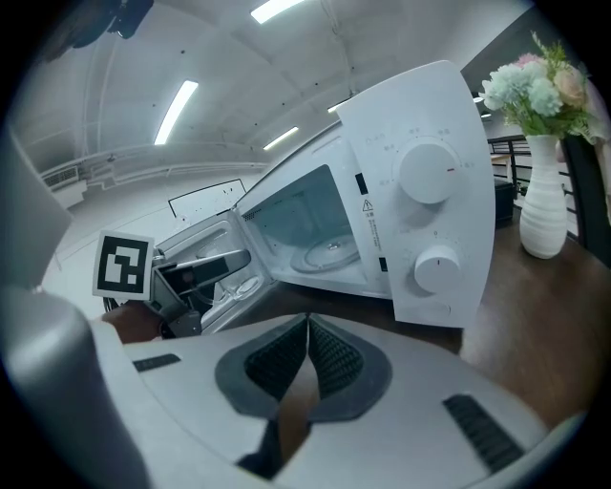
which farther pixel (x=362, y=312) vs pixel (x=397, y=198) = pixel (x=362, y=312)
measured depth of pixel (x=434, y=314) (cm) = 11.5
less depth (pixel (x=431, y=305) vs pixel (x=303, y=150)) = pixel (x=431, y=305)
